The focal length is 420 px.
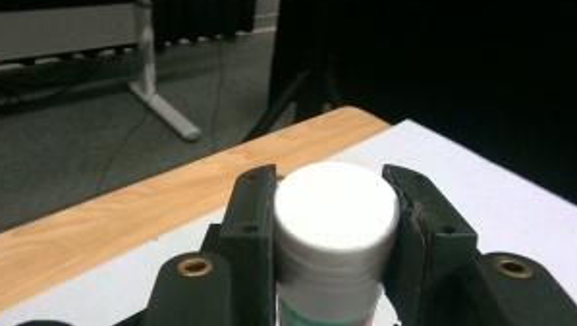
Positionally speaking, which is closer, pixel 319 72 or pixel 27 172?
pixel 27 172

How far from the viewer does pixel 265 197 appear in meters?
0.090

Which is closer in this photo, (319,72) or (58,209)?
(58,209)

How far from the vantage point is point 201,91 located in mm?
1947

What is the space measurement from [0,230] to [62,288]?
102.3 centimetres

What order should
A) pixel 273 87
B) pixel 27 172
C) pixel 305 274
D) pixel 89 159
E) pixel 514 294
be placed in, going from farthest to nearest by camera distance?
pixel 273 87 > pixel 89 159 > pixel 27 172 > pixel 305 274 > pixel 514 294

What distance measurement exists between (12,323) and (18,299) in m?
0.040

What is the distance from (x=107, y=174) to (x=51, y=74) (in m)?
0.796

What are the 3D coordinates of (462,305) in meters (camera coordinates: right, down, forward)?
(0.032, 0.026, 0.075)

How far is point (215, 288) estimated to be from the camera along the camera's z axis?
6.5 centimetres

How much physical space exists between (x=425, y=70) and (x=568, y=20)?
14.64 inches

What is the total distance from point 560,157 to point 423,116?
1.276 ft

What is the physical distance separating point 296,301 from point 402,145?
467 millimetres

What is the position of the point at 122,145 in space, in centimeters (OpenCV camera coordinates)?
(-59.4, -6.1, 150.7)

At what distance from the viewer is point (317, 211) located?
9.0 cm

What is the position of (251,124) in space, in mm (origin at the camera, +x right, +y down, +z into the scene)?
(-153, -159, 1770)

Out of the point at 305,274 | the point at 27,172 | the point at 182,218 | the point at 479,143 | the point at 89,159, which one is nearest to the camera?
the point at 305,274

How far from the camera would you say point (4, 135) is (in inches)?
57.28

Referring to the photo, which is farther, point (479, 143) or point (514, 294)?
point (479, 143)

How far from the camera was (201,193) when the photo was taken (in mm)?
431

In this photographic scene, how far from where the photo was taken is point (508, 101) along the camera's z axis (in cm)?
106.6

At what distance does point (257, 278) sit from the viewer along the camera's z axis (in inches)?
2.99

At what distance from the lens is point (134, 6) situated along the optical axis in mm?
1590
